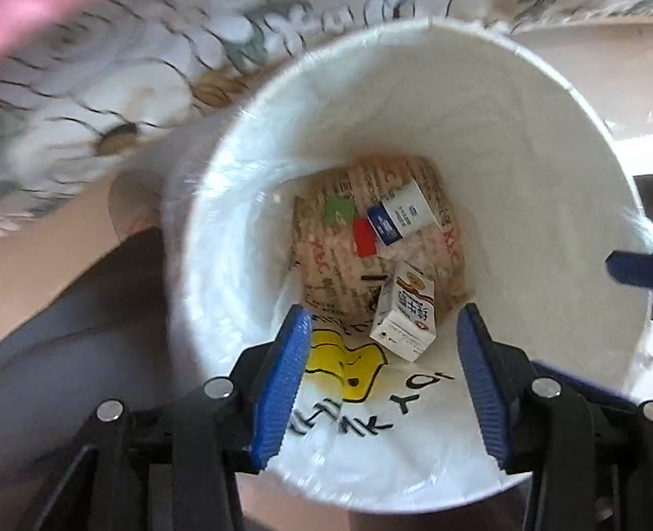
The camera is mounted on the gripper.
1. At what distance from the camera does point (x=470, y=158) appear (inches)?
11.5in
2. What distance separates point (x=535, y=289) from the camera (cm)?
26.2cm
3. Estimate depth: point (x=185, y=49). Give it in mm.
123mm
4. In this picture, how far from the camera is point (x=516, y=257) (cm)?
28.8cm
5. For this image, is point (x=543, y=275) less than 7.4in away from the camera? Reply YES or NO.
NO
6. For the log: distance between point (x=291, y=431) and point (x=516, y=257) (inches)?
8.6in
